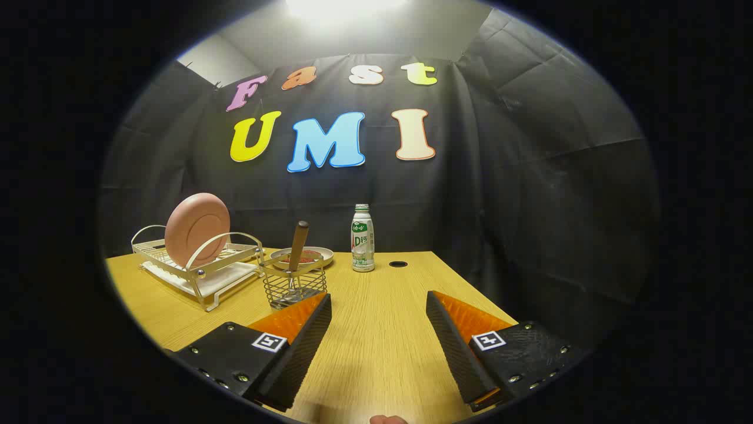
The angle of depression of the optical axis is 0°.
